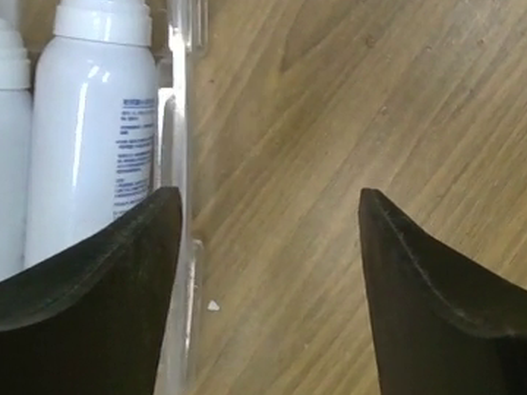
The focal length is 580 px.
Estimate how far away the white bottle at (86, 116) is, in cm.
20.1
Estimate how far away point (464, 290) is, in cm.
8.1
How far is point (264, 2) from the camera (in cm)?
24.2
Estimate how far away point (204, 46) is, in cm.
24.3
